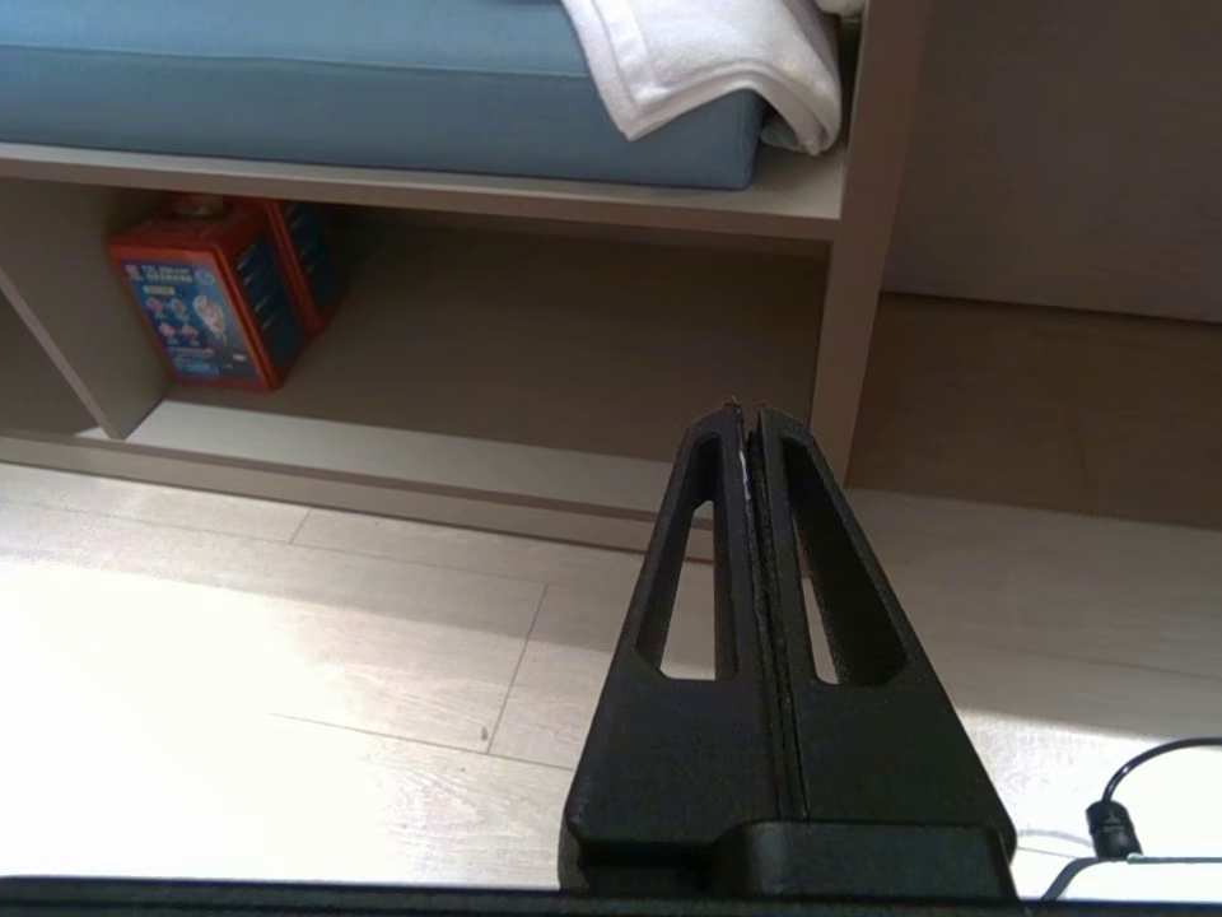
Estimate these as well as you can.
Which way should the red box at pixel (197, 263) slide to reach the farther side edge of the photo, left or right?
right
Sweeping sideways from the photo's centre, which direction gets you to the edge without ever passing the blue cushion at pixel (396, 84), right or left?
right
